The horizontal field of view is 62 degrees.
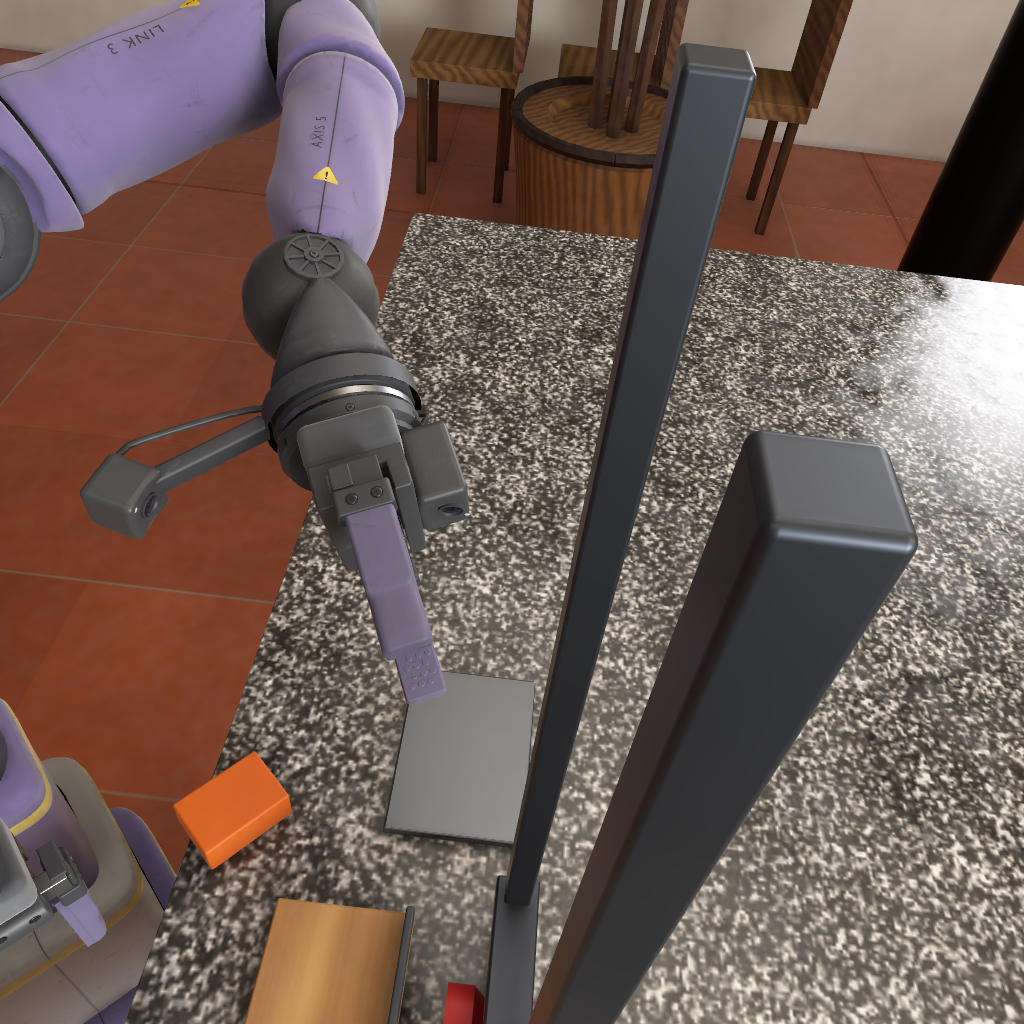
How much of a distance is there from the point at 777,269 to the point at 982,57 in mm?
3534

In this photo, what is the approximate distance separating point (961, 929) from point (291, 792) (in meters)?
0.53

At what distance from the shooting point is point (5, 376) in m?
2.48

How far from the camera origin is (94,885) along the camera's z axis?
2.778 ft

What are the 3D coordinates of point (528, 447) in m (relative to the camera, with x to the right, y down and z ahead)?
(0.019, -0.076, 0.999)

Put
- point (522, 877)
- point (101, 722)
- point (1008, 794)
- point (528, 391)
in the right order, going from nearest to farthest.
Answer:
point (522, 877)
point (1008, 794)
point (528, 391)
point (101, 722)

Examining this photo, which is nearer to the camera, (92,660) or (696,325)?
(696,325)

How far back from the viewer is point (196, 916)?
0.61 meters

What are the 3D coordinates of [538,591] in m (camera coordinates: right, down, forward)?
(0.026, 0.080, 0.848)

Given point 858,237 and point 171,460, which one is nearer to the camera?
point 171,460

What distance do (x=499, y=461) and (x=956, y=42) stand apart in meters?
4.11

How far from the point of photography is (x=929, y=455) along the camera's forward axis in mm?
1054

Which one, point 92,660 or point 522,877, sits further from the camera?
point 92,660

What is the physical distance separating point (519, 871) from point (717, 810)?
1.427 ft

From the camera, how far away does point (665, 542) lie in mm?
910

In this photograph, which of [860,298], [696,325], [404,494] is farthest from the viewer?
[860,298]

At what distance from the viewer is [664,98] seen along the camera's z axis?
2913 millimetres

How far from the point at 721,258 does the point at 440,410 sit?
607 mm

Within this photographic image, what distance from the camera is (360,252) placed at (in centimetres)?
42.5

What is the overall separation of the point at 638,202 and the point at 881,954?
237.7cm

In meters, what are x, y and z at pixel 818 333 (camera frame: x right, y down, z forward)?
(0.445, -0.259, 1.230)

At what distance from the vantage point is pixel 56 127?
0.44m

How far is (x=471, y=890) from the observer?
0.64 m
